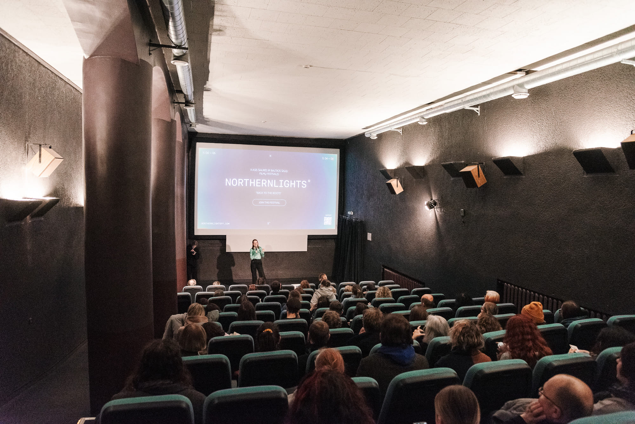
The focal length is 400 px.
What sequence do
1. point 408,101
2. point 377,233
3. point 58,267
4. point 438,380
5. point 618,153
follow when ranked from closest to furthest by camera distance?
point 438,380 < point 618,153 < point 58,267 < point 408,101 < point 377,233

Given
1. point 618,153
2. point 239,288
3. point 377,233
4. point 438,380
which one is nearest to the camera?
point 438,380

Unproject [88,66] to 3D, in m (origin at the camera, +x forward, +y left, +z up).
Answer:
(3.71, 2.10, 1.34)

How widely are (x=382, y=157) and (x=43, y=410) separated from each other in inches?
339

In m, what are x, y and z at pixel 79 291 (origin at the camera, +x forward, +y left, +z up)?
(6.45, 3.80, -1.27)

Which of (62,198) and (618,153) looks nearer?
(618,153)

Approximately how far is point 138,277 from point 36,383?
229cm

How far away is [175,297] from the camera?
6.88 meters

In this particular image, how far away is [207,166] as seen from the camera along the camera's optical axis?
11.8 m

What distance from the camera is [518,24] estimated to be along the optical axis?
154 inches

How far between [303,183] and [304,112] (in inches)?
146

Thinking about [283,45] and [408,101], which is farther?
[408,101]

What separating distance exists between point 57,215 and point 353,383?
5520mm

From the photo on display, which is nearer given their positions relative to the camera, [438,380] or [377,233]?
[438,380]

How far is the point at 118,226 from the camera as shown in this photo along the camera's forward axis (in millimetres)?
3742

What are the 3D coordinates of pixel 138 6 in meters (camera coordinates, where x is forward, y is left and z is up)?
(3.94, 1.74, 2.00)

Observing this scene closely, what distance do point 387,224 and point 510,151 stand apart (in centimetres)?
457

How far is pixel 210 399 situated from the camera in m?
1.86

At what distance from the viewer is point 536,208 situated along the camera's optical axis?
5.56 m

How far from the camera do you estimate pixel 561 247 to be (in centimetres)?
516

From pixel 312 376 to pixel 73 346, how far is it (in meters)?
5.89

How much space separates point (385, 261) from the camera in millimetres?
10383

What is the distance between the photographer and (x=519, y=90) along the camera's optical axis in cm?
528
